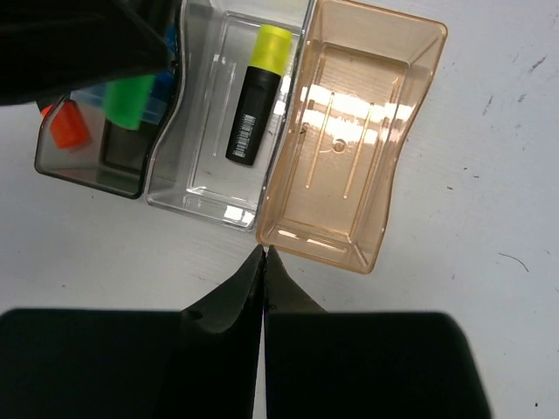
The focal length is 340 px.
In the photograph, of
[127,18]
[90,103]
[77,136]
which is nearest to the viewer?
[127,18]

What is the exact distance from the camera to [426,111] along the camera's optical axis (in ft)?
0.87

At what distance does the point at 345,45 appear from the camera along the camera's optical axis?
0.26 meters

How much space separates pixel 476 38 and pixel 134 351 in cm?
31.2

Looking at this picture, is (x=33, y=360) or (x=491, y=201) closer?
(x=33, y=360)

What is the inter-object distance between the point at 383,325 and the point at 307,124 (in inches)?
10.07

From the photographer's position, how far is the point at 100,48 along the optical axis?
144mm

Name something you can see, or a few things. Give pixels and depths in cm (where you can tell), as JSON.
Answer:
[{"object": "clear bin", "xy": [206, 202]}, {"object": "tan-orange bin", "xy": [349, 236], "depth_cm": 28.6}, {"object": "yellow-ended highlighter", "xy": [256, 96], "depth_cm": 25.8}]

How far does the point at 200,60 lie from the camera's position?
0.28 meters

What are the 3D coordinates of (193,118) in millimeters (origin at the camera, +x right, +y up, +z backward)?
(-72, 80, -285)

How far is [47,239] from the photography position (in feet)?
1.03

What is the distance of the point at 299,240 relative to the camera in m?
0.29

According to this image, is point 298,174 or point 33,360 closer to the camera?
point 33,360

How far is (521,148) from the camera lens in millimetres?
262

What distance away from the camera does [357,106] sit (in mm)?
270

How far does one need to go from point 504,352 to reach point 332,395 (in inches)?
13.09

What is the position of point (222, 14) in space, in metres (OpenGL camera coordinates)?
(-0.046, 0.159, -0.270)

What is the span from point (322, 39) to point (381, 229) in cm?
15.1
